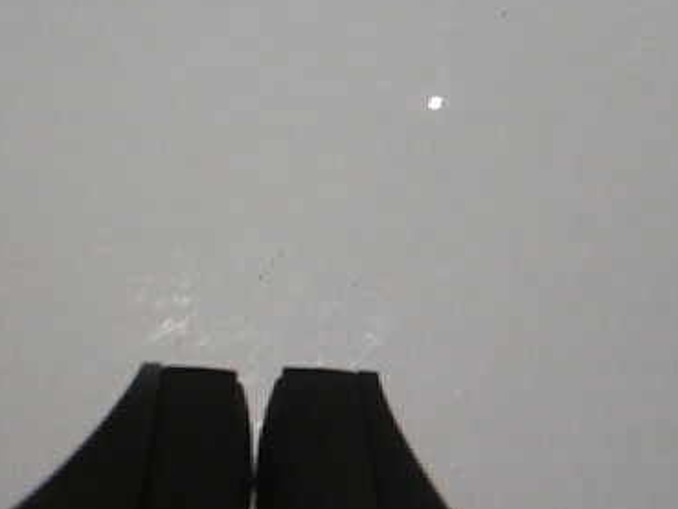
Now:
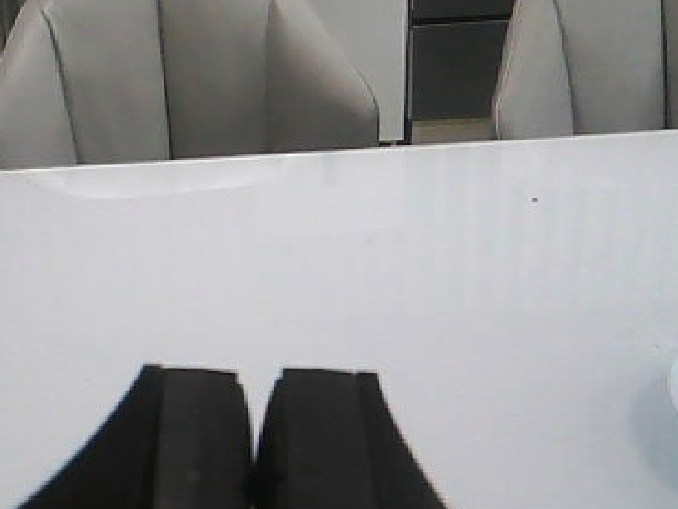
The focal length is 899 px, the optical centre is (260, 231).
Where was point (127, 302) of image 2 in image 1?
[226, 104]
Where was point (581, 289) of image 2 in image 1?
out of view
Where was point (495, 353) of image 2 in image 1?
[651, 198]
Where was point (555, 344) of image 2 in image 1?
out of view
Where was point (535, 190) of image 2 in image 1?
out of view
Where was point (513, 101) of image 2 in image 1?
out of view
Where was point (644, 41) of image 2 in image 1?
out of view
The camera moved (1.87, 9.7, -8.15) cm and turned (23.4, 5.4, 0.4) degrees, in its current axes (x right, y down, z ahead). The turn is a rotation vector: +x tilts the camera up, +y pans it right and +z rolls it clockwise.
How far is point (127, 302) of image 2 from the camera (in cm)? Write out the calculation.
Match in image 1: (226, 104)
Lens distortion: small
Corrected for the turn = (226, 104) rotated by (-23.4, -5.4, -0.4) degrees = (138, 479)
Parallax in y = 479 - 302 = 177 px
Pixels from centre = 479 - 231 = 248 px
Depth = (focal length * move down - pixels from centre * move ahead) / parallax = (899 * 9.7 - 248 * (-8.15)) / 177 = (8720.3 - (-2021.2)) / 177 = 10741.5 / 177 = 60.7 cm
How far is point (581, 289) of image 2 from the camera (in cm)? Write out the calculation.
Match in image 1: out of view, so can't triangulate
Depth by eye: about 59.6 cm
